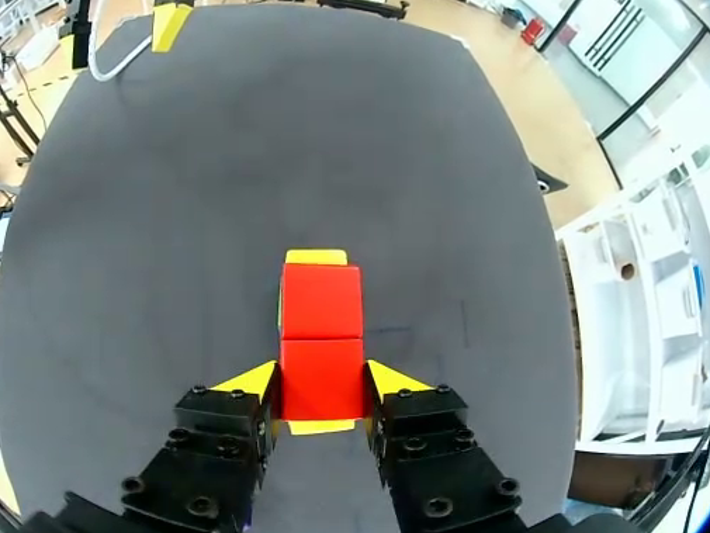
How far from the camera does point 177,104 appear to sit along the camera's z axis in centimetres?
24.6

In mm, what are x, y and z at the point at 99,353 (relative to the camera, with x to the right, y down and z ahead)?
(-202, 73, 164)

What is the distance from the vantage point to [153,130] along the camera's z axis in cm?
23.1

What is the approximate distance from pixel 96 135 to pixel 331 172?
27.4 cm

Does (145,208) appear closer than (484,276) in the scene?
Yes

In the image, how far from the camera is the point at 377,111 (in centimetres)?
30.4

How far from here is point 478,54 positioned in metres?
1.836

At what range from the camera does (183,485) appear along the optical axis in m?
0.044

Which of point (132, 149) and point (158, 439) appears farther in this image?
point (132, 149)

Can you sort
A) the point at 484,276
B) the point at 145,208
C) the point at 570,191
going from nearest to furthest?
the point at 145,208
the point at 484,276
the point at 570,191

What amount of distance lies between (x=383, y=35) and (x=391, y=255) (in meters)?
0.374

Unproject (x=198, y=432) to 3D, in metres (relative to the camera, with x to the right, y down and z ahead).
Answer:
(-0.040, 0.045, 0.062)

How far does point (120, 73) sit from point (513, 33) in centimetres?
408.2

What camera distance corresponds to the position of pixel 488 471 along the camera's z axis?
54mm

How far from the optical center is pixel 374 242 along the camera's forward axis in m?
0.253

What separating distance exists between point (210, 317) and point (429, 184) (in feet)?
0.775

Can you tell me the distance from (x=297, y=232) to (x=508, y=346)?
225 millimetres

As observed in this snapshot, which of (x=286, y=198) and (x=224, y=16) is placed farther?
(x=224, y=16)

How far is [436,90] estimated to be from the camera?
0.347m

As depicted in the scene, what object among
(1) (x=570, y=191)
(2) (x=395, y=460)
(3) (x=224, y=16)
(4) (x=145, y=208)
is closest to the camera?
(2) (x=395, y=460)

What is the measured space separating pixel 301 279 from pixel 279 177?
0.564ft

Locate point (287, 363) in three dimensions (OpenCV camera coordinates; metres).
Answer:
(-0.024, 0.035, 0.101)

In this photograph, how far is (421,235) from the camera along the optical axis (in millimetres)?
267
